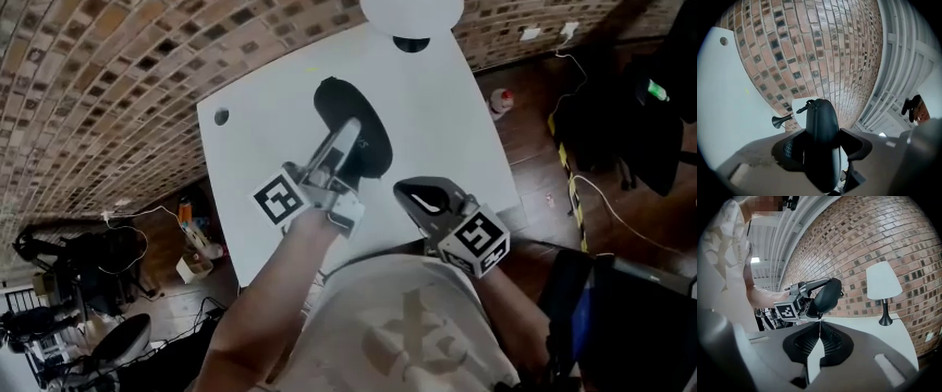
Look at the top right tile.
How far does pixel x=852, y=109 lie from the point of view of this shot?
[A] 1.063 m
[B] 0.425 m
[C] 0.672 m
[A] 1.063 m
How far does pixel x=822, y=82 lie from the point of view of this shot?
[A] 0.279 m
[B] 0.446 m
[B] 0.446 m
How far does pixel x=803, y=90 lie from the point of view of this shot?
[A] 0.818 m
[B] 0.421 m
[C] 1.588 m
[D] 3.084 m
[B] 0.421 m
